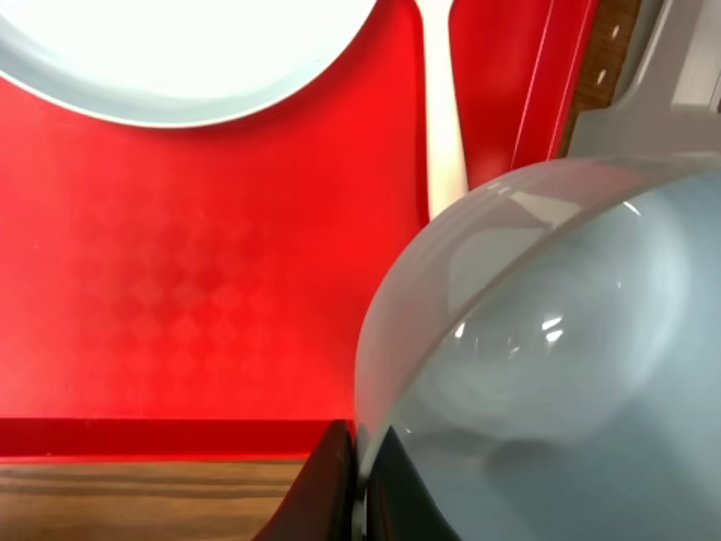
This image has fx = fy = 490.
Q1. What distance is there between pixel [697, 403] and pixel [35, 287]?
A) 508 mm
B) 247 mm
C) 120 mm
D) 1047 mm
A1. B

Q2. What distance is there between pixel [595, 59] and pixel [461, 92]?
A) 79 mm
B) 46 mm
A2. A

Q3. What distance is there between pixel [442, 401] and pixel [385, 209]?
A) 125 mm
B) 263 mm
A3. A

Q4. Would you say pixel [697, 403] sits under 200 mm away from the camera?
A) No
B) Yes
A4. B

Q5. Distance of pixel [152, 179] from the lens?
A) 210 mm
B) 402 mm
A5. A

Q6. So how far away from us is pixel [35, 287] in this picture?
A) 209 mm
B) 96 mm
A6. A

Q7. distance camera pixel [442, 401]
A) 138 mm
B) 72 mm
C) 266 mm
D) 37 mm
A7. A

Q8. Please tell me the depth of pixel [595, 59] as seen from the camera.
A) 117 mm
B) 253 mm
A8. B

